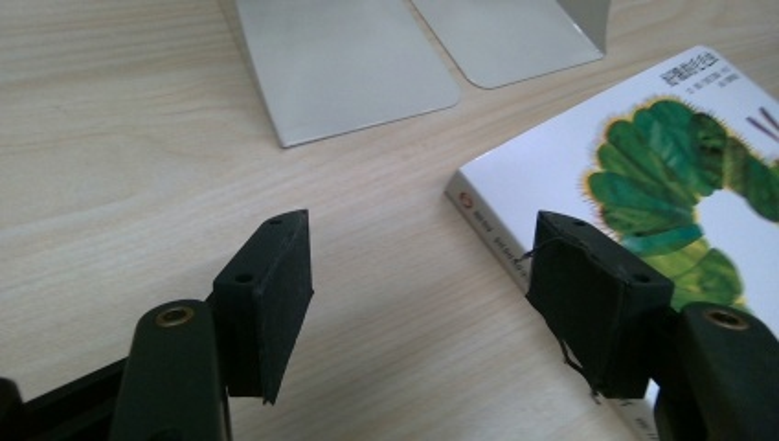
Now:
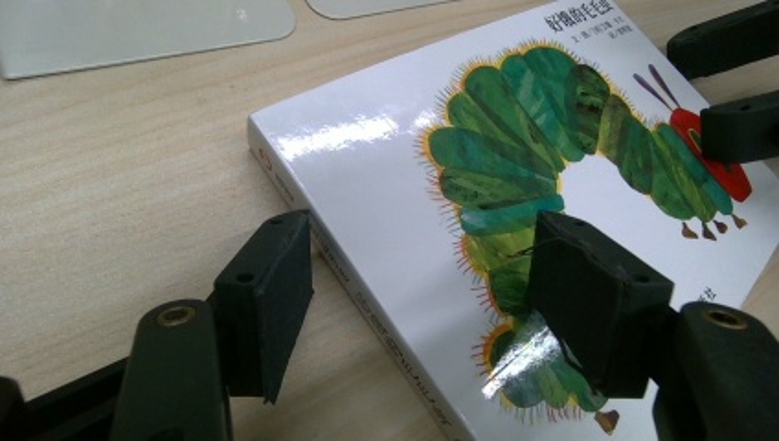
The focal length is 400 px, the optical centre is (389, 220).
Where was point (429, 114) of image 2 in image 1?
[584, 162]
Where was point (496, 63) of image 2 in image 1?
[629, 117]
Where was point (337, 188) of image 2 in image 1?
[526, 220]
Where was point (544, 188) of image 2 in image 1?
[684, 219]
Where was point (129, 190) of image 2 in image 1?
[369, 224]
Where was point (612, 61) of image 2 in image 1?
[725, 107]
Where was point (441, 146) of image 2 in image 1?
[598, 186]
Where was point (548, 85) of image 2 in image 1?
[673, 132]
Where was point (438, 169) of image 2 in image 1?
[598, 205]
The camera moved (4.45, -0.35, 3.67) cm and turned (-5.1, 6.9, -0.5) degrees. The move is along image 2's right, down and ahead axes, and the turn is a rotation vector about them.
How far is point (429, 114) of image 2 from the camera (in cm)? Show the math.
Match in image 1: (584, 162)
Lens distortion: small
Without the rotation = (584, 162) rotated by (5.1, -6.9, 0.5) degrees = (531, 130)
Parallax in x = 531 − 429 = 102 px
Pixels from centre = 531 − 389 = 142 px
Depth = (focal length × move right − pixels from centre × move ahead) / parallax = (400 × 4.45 − 142 × 3.67) / 102 = (1780 − 521.14) / 102 = 1258.86 / 102 = 12.3 cm
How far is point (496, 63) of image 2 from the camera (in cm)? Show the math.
Match in image 1: (629, 117)
Lens distortion: small
Without the rotation = (629, 117) rotated by (5.1, -6.9, 0.5) degrees = (574, 88)
Parallax in x = 574 − 496 = 78 px
Pixels from centre = 574 − 389 = 185 px
Depth = (focal length × move right − pixels from centre × move ahead) / parallax = (400 × 4.45 − 185 × 3.67) / 78 = (1780 − 678.95) / 78 = 1101.05 / 78 = 14.1 cm
